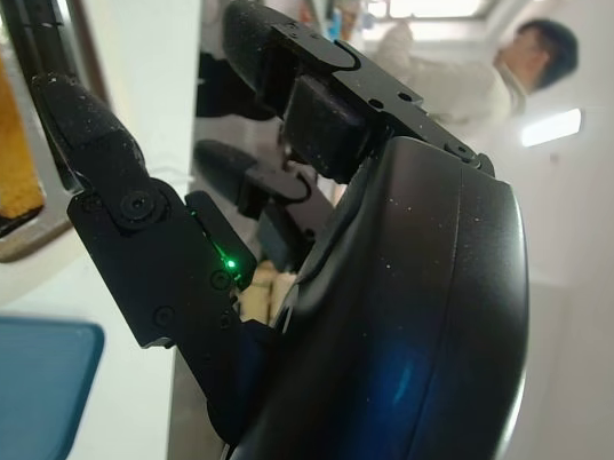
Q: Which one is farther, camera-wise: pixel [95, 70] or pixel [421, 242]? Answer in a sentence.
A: That would be pixel [95, 70].
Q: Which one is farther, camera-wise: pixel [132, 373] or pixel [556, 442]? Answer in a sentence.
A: That would be pixel [556, 442].
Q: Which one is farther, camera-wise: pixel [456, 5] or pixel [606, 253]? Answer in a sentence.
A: That would be pixel [456, 5].
